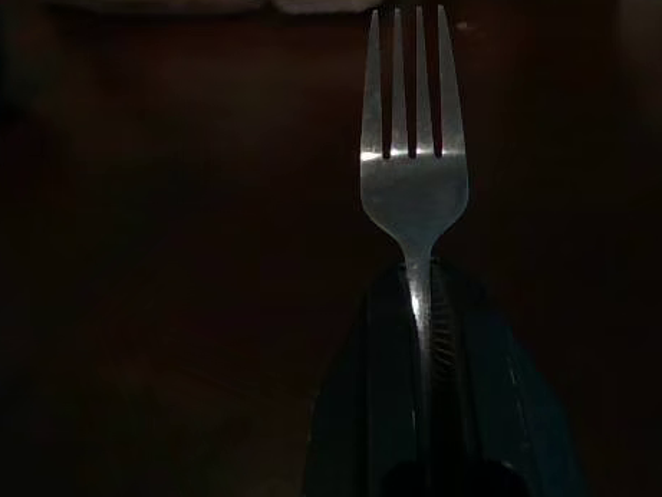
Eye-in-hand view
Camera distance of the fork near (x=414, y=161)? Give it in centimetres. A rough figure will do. approx. 12 centimetres
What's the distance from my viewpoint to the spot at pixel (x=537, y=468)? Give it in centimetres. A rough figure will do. approx. 7 centimetres
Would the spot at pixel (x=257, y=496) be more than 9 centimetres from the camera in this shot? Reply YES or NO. YES
